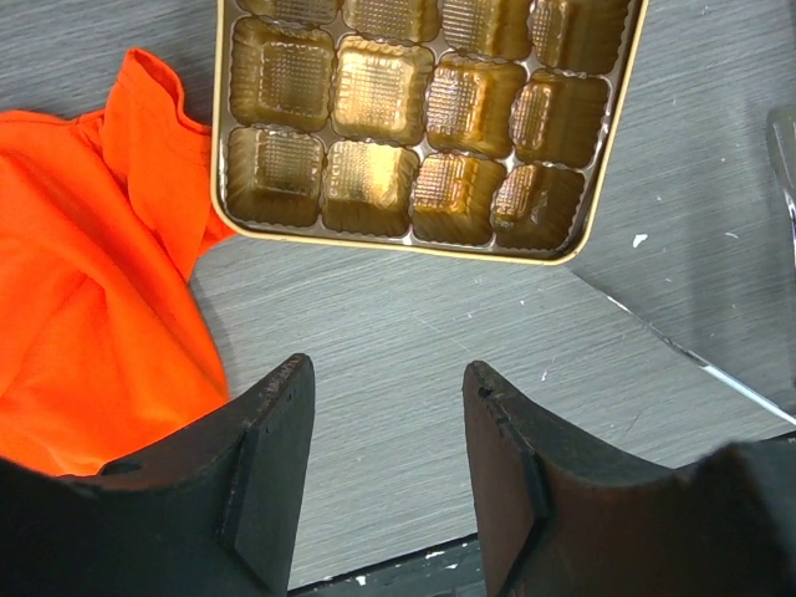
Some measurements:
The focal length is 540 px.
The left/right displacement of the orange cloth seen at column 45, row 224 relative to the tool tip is 16 cm left.
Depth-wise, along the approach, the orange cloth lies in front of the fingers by 11 cm.
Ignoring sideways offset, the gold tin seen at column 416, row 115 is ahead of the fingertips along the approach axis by 14 cm.
